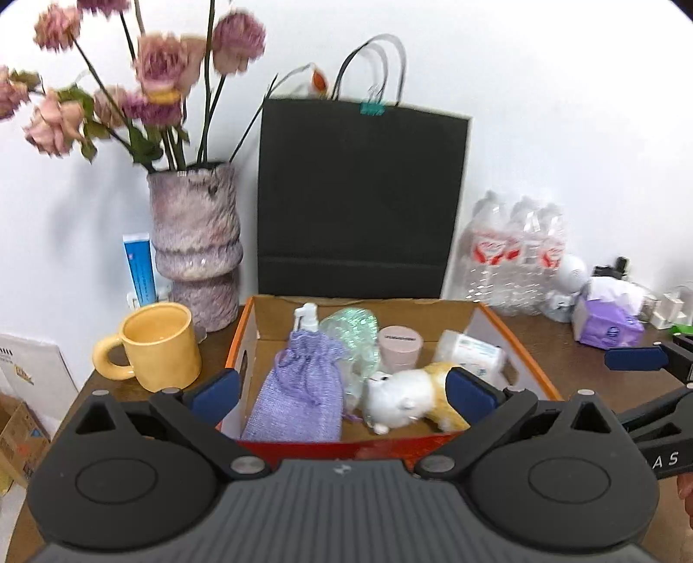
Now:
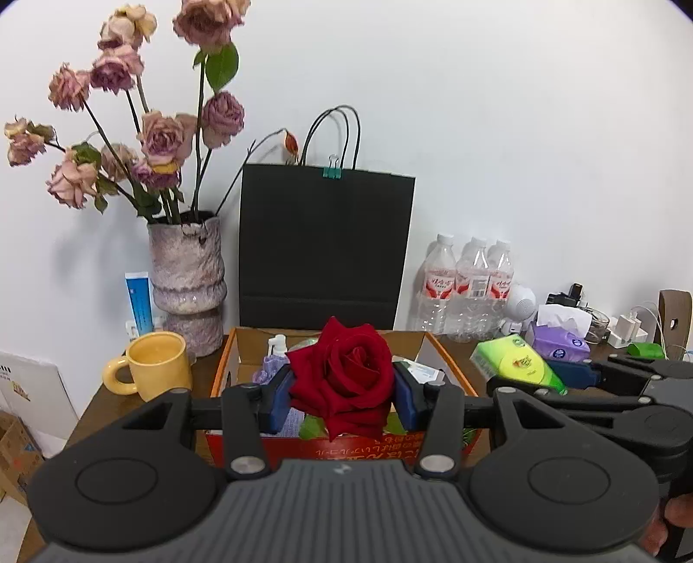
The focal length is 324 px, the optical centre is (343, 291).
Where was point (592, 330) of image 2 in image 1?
[641, 308]
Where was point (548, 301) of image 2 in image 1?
[595, 274]
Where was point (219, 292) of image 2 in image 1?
[233, 254]
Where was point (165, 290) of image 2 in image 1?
[168, 253]
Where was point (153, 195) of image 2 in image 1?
[154, 140]
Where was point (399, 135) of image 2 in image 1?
[444, 77]
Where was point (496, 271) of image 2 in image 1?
[547, 236]
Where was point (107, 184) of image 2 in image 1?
[97, 128]
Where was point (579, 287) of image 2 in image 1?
[624, 261]
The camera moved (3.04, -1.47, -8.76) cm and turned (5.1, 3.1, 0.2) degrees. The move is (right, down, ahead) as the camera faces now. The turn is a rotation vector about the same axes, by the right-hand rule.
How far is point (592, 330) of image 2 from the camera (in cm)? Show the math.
Same point in image 1: (641, 308)
Lens distortion: too large to triangulate
Depth by eye ≈ 59.0 cm
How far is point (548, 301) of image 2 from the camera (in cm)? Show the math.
Same point in image 1: (595, 274)
Lens distortion: too large to triangulate
Depth by eye ≈ 71.5 cm
